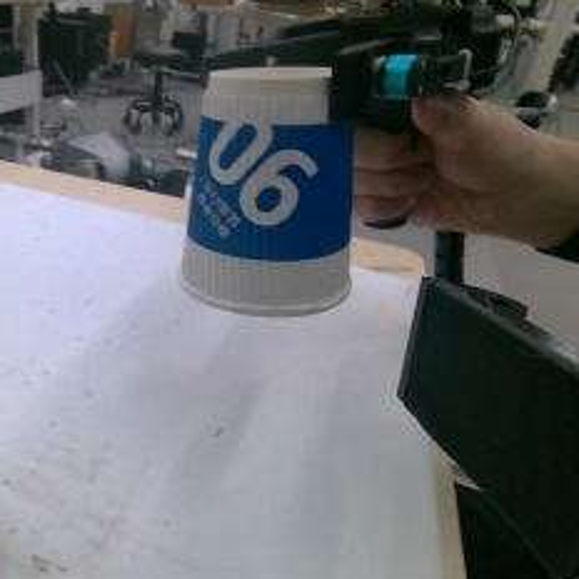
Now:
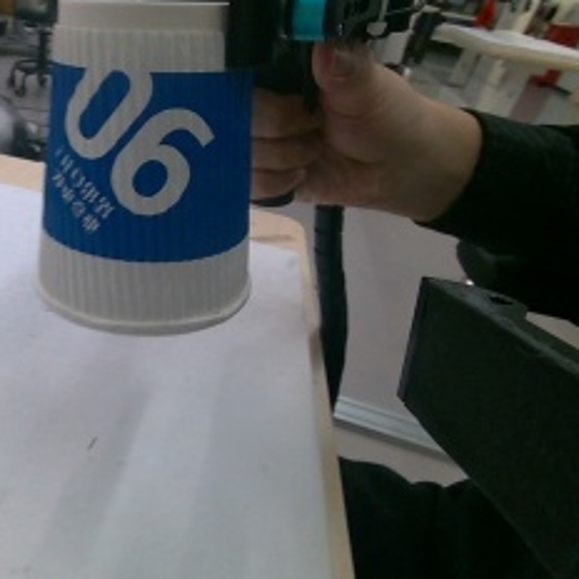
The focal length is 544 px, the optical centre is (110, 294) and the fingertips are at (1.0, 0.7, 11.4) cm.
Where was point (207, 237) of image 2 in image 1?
[311, 244]
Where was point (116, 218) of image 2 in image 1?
[241, 227]
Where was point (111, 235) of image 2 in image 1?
[237, 240]
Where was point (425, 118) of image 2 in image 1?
[538, 153]
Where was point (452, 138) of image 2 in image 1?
[571, 171]
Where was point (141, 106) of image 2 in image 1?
[264, 147]
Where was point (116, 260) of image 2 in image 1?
[240, 258]
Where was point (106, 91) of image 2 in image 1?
[239, 137]
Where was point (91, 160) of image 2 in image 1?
[225, 186]
